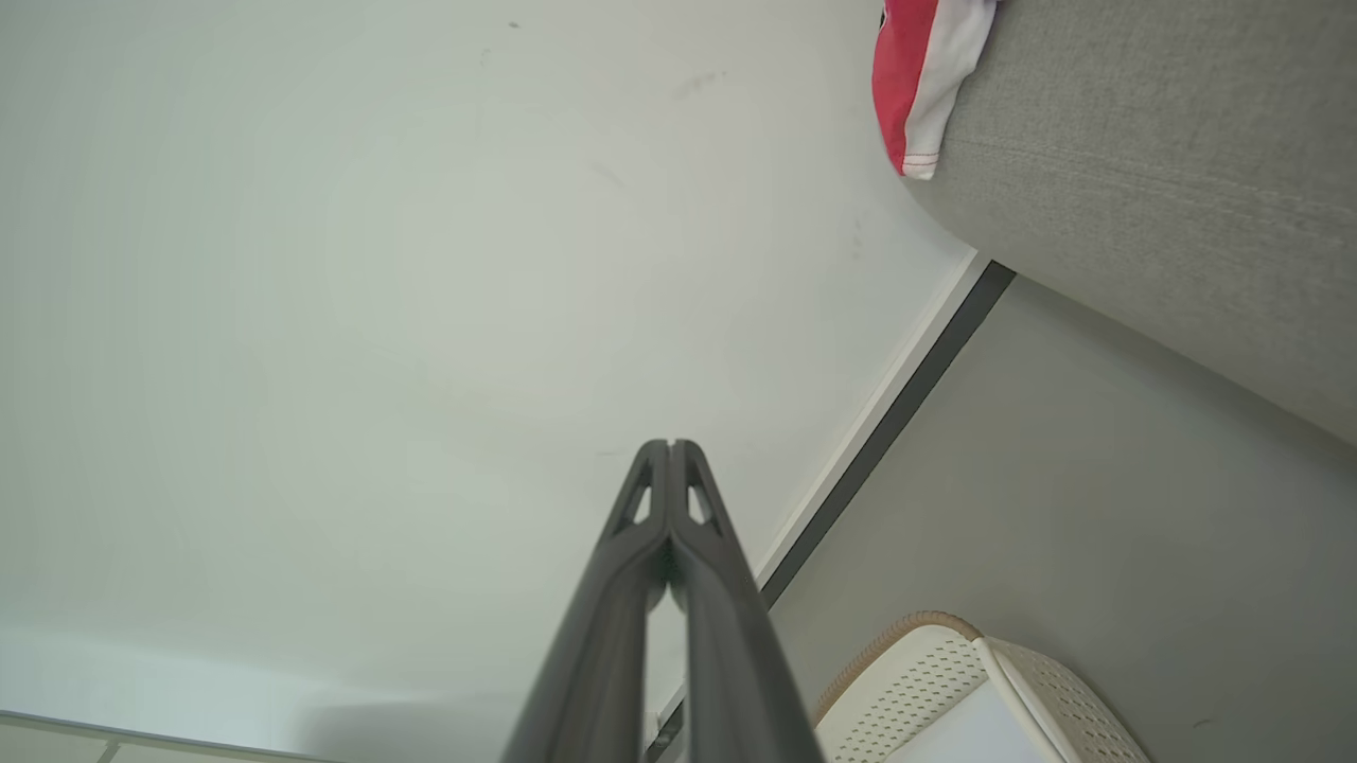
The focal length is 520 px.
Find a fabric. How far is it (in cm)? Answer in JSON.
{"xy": [935, 30], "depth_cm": 23.8}
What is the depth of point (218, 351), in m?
0.553
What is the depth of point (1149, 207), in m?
0.183
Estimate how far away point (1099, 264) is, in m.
0.229
